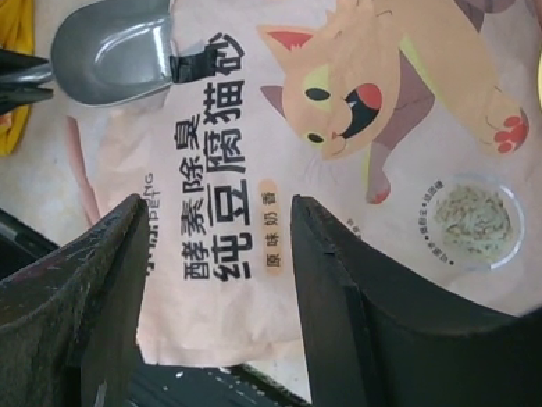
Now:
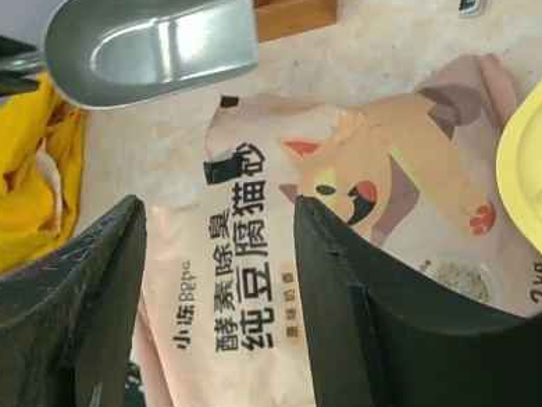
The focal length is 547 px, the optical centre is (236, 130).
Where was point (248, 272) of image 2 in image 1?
[221, 192]
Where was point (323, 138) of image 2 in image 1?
[316, 27]
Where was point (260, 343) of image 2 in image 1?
[235, 273]
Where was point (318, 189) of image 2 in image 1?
[309, 93]
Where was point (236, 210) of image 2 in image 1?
[208, 116]
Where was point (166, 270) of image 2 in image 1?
[124, 183]
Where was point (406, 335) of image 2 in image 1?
on the gripper
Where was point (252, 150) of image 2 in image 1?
[228, 43]
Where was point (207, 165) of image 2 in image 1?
[174, 60]
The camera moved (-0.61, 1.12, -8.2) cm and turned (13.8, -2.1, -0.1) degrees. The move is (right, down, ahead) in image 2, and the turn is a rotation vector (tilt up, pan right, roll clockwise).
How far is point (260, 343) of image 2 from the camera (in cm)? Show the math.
In image 1: (235, 273)
Lens distortion: small
With the camera's turn undone = (235, 273) rotated by (-13.8, 2.1, 0.1) degrees = (256, 427)
Shift in y = 427 - 343 = 84 px
Pixels from centre = 427 - 130 = 297 px
Depth = (focal length × move down - pixels from centre × move ahead) / shift = (547 × 1.12 - 297 × (-8.2)) / 84 = (612.64 - (-2435.4)) / 84 = 3048.04 / 84 = 36.3 cm
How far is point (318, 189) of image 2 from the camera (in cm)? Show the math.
In image 1: (309, 93)
Lens distortion: small
With the camera's turn undone = (309, 93) rotated by (-13.8, 2.1, 0.1) degrees = (331, 226)
Shift in y = 226 - 189 = 37 px
Pixels from centre = 226 - 130 = 96 px
Depth = (focal length × move down - pixels from centre × move ahead) / shift = (547 × 1.12 - 96 × (-8.2)) / 37 = (612.64 - (-787.2)) / 37 = 1399.84 / 37 = 37.8 cm
